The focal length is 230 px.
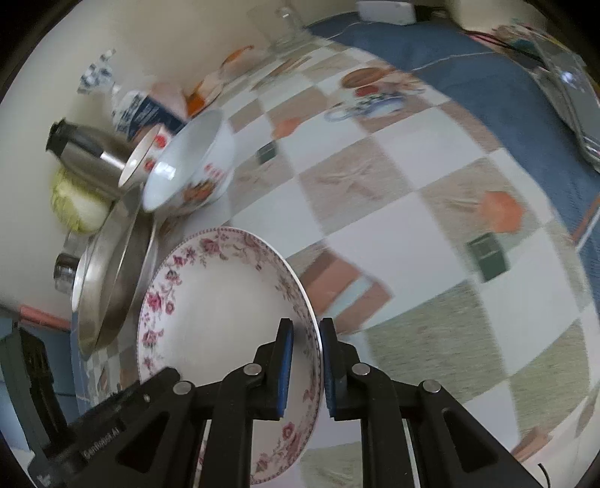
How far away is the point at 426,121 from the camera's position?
13.7 centimetres

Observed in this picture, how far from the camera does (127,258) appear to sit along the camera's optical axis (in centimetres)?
15.4

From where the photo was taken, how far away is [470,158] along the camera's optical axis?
117 mm

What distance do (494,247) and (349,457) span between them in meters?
0.152

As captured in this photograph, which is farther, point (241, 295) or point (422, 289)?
point (241, 295)

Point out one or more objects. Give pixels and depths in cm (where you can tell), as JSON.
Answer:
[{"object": "cabbage", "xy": [78, 202]}, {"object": "glass mug", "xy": [284, 25]}, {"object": "smaller bowl", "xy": [142, 158]}, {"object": "blue cloth", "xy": [450, 63]}, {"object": "white patterned bowl", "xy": [187, 165], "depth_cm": 21.4}, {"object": "steel jug", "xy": [82, 149]}]

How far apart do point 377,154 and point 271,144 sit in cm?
10.7

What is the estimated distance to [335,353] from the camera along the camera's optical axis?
8.6 centimetres

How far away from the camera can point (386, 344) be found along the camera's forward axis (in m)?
0.116

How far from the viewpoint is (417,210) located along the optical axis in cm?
12.7

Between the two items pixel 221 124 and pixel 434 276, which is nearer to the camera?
pixel 434 276

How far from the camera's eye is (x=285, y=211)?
0.556 feet

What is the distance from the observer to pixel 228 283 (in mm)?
154

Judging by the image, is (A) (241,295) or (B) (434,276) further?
(A) (241,295)

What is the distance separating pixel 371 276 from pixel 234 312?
0.092m

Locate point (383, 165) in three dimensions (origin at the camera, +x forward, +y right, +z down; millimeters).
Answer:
(144, 56, -70)

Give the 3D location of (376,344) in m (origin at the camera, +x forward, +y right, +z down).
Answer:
(0.118, 0.040, 0.044)

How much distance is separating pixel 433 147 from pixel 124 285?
27.0 centimetres
